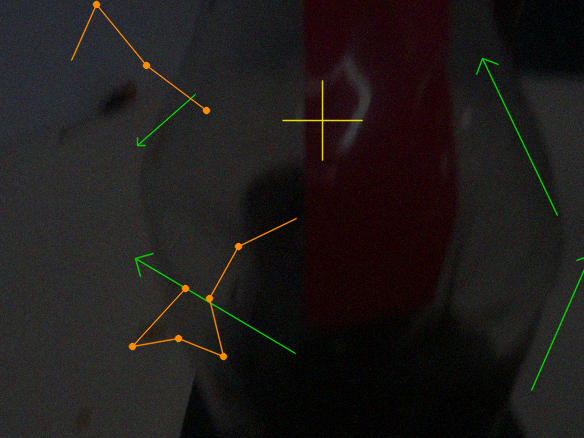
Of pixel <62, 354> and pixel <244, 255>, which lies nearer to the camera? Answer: pixel <244, 255>
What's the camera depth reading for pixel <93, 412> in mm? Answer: 208 mm
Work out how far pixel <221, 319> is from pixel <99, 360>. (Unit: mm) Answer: 127 mm
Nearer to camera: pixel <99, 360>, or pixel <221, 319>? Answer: pixel <221, 319>
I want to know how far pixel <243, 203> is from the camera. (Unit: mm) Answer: 194 mm
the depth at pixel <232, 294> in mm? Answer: 172 mm
